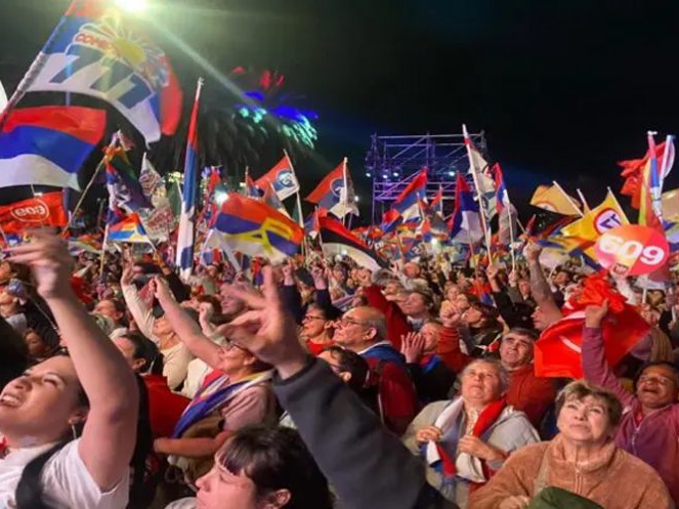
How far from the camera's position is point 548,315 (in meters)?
5.86

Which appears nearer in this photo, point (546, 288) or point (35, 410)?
point (35, 410)

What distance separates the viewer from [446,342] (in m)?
5.46

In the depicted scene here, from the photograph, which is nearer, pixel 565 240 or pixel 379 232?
pixel 565 240

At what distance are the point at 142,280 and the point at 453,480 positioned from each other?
5.83 metres

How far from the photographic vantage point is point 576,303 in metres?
4.73

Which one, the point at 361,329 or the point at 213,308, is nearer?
the point at 361,329

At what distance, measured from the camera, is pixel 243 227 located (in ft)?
30.3

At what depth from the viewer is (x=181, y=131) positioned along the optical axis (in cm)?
3091

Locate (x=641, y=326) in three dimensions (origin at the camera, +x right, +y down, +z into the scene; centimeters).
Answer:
(184, 44, 454)

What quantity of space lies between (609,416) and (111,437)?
7.06 ft

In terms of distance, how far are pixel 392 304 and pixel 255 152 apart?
33059mm

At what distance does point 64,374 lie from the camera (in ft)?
7.13

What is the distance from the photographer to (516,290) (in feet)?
32.0

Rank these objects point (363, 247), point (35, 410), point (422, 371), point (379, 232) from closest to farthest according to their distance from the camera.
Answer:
point (35, 410)
point (422, 371)
point (363, 247)
point (379, 232)

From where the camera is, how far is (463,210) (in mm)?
13164

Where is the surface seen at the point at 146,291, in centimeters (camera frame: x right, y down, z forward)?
(-179, 34, 692)

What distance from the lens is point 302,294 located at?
29.3 feet

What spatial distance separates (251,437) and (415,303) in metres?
4.92

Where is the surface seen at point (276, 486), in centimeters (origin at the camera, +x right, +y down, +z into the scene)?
(-17, 63, 200)

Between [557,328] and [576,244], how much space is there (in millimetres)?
5859

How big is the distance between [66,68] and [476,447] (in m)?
3.99

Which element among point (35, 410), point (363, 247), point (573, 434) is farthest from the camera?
point (363, 247)
